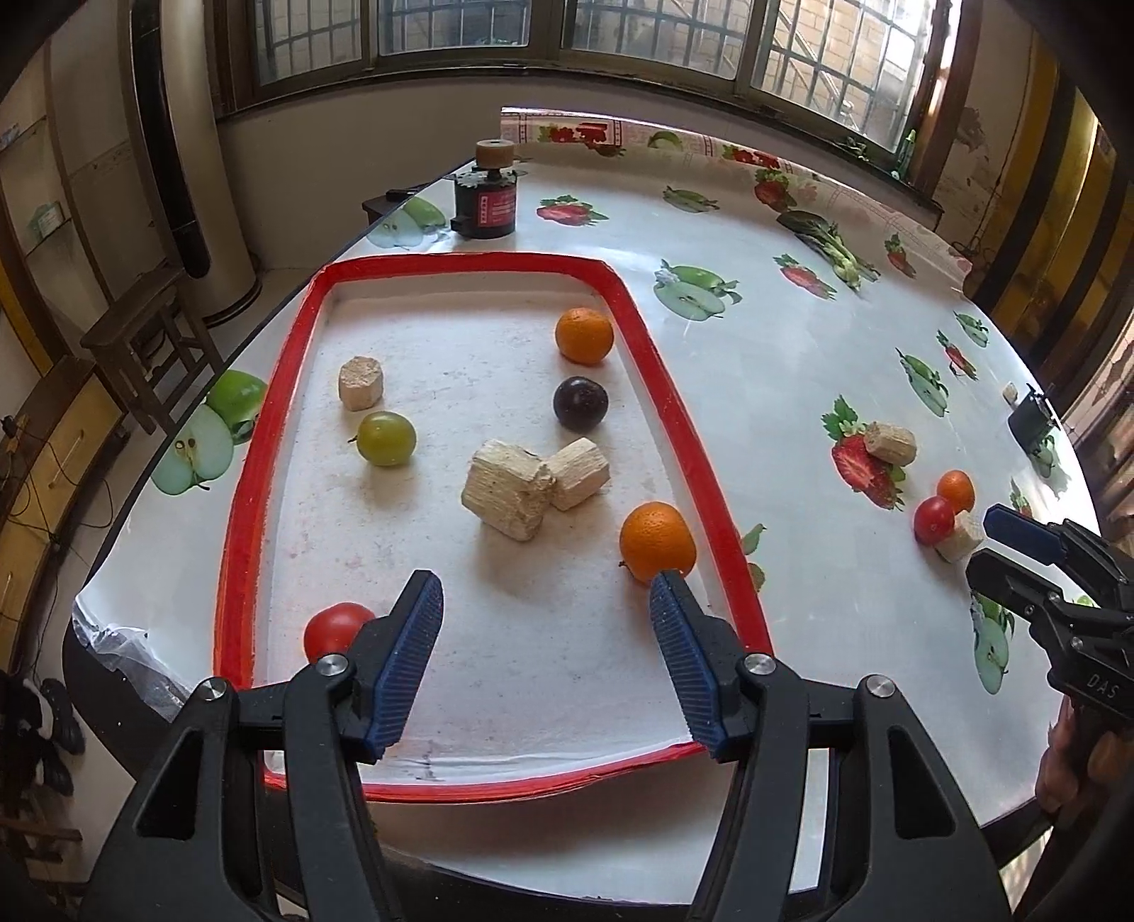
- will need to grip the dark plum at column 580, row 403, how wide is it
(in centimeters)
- About 2.8 centimeters across.
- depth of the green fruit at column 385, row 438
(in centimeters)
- I'd estimate 18.7 centimeters.
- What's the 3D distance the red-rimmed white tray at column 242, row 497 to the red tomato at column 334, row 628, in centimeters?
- It comes to 7.3 centimeters.
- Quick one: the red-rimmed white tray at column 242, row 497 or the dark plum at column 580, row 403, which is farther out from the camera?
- The dark plum is further.
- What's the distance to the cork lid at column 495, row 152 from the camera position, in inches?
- The depth is 11.8 inches.
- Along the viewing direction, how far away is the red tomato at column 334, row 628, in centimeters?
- Close to 12.7 centimeters.
